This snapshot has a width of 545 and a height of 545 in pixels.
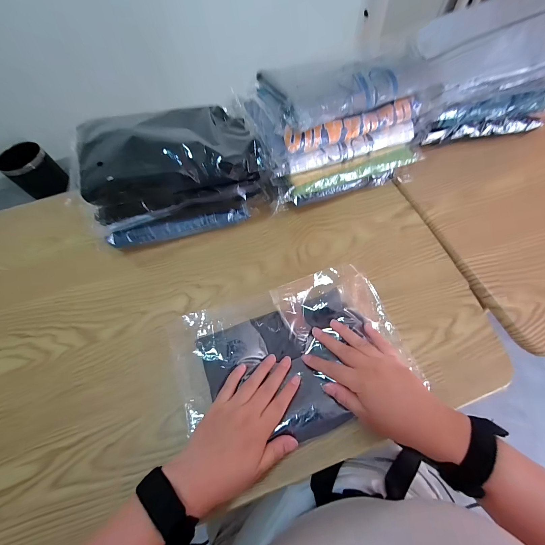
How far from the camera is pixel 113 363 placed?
374 millimetres

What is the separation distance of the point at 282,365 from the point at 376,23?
7.203ft

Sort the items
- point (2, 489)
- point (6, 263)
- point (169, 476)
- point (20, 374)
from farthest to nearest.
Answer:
point (6, 263)
point (20, 374)
point (2, 489)
point (169, 476)

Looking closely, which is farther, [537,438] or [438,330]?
[537,438]

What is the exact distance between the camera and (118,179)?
13.37 inches

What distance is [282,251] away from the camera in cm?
43.9

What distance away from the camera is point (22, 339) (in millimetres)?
394

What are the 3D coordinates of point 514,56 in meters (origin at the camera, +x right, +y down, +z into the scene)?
(0.359, -0.320, 0.382)

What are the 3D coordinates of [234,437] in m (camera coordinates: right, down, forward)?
(-0.040, 0.174, 0.271)

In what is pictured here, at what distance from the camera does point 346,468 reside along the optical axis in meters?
0.406

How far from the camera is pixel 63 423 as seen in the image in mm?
348

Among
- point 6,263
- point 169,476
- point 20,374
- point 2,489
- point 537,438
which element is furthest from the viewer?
point 537,438

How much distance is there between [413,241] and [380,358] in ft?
0.752

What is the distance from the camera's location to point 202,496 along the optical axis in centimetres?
23.2

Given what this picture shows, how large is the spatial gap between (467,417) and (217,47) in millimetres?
2881

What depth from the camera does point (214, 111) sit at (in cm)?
42.9

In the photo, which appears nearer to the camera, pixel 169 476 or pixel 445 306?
pixel 169 476

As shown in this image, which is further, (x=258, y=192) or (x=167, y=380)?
(x=258, y=192)

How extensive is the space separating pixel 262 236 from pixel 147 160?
8.04 inches

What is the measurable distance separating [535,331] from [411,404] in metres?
0.248

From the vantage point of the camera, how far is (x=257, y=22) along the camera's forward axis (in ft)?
6.486

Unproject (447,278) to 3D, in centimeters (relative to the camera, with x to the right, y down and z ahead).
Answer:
(27.4, 0.9, 40.3)

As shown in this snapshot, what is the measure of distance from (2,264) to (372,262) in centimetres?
66.7
